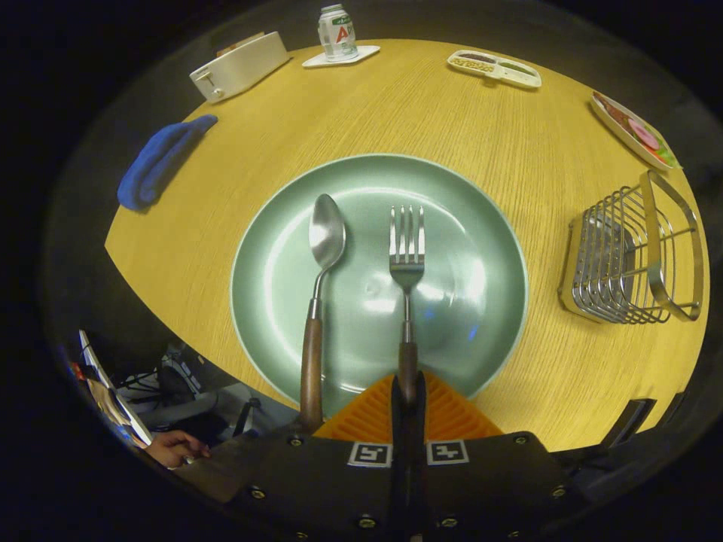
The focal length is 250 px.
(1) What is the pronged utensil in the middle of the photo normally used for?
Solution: Picking up food to eat
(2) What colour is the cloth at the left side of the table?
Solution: Blue
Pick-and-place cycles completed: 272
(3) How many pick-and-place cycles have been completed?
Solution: 272 cycles
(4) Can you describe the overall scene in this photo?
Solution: A wide-angle view looks down on a wooden table with a large plate holding a spoon and a fork. Around it are a wire rack, a rolled or folded cloth, a can and some other dishes or containers. Part of the gripper shows at the bottom, and a person's hand is visible at the lower left.
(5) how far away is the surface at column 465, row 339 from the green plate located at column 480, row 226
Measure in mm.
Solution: 87
